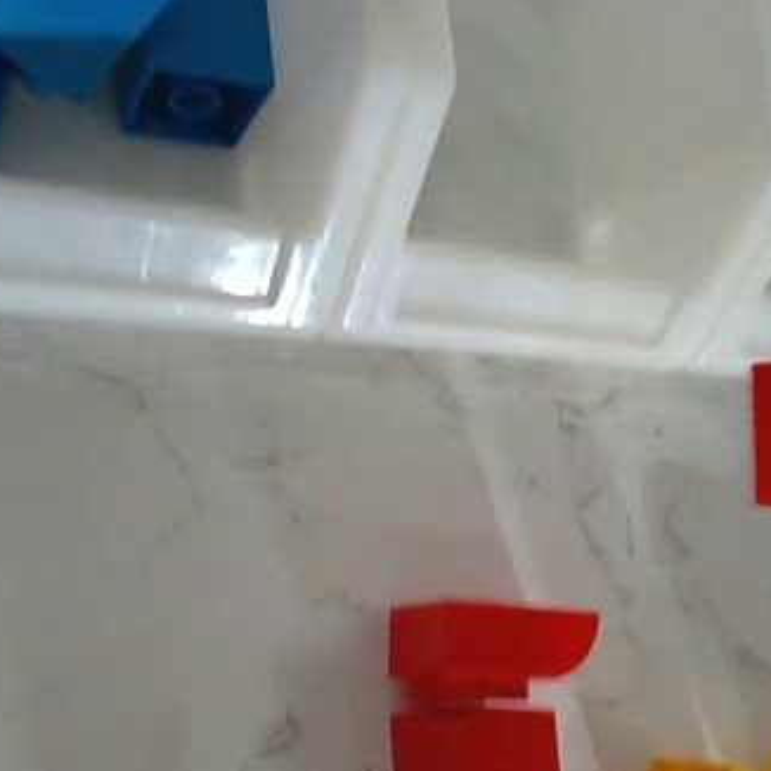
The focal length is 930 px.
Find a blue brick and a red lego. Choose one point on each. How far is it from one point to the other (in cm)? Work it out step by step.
Blue brick: at (199, 76), depth ≈ 22.0 cm
Red lego: at (471, 769), depth ≈ 22.2 cm
Offset across the image ≈ 17.8 cm
Depth offset = 22.2 − 22.0 = 0.2 cm
Total distance = √(offset across the image² + depth offset²) = √(17.8² + 0.2²) = 17.8 cm
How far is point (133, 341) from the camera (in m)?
0.236
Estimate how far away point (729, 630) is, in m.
0.313
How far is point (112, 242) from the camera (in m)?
0.195
